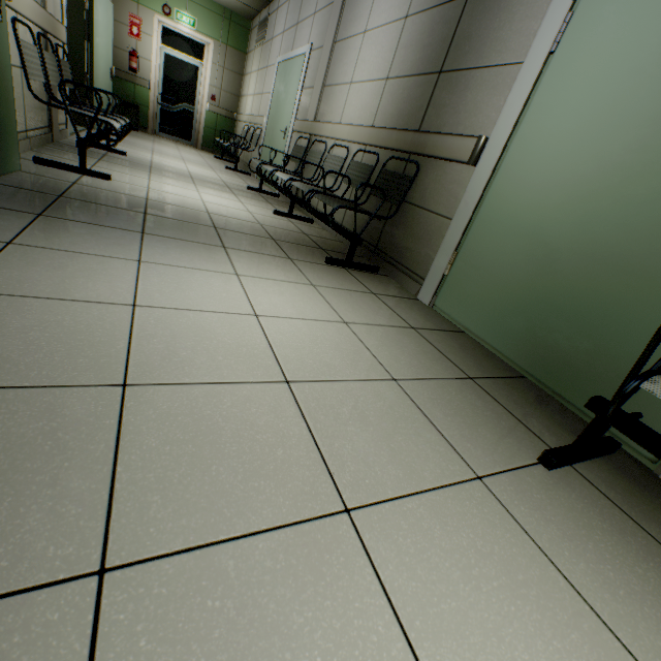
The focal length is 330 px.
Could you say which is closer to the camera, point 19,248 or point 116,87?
point 19,248

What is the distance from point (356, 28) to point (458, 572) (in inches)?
202

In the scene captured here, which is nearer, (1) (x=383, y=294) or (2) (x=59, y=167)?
(1) (x=383, y=294)

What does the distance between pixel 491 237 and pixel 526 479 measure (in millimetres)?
1564

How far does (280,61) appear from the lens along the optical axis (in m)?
6.16

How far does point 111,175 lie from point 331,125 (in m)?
2.61

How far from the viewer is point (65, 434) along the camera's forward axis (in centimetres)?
77

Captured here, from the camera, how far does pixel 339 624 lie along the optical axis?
0.61m

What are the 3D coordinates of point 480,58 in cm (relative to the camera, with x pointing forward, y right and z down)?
(234, 106, -192)

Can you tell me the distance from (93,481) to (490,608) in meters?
0.89

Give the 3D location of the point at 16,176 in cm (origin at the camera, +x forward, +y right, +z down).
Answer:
(231, -220, -108)

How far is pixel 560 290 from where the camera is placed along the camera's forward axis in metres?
1.77

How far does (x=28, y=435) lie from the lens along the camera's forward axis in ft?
2.42

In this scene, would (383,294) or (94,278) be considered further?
(383,294)

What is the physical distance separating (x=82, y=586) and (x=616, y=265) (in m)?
2.16

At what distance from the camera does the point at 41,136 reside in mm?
3393

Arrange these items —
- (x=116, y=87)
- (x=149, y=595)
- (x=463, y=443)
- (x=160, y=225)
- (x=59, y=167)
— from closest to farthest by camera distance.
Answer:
(x=149, y=595) → (x=463, y=443) → (x=160, y=225) → (x=59, y=167) → (x=116, y=87)

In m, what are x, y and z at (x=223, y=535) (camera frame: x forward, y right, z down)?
(0.68, -0.22, 0.42)

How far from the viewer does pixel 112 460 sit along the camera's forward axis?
746 millimetres

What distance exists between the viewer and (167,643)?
20.3 inches

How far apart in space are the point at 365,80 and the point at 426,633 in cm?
450

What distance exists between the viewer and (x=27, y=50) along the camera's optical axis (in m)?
2.59

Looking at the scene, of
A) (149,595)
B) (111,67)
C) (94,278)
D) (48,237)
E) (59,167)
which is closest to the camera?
(149,595)
